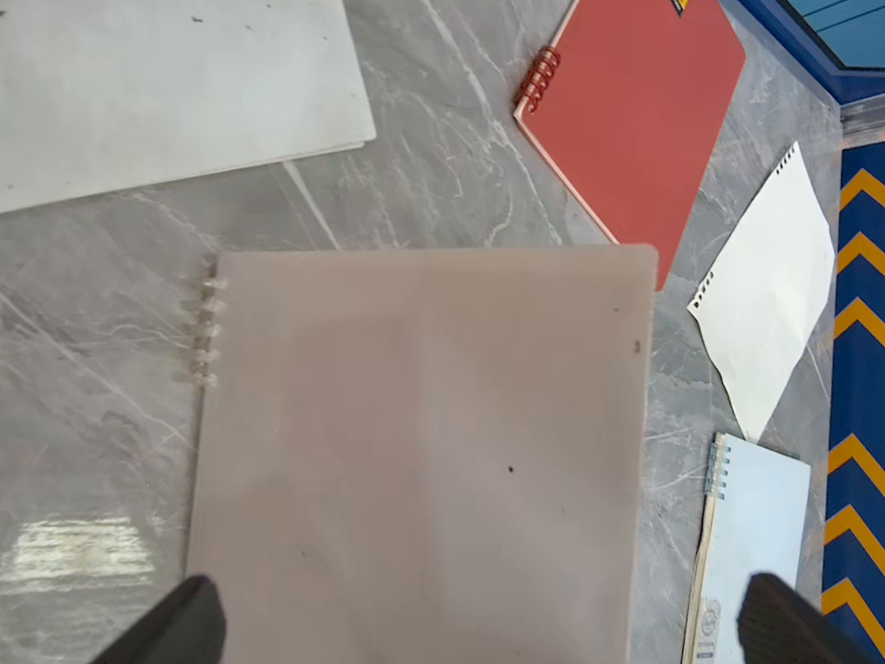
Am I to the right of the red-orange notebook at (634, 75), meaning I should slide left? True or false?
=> False.
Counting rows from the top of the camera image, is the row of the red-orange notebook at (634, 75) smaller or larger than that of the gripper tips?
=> Smaller.
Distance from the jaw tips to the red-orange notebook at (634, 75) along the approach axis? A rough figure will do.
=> Approx. 15 in.
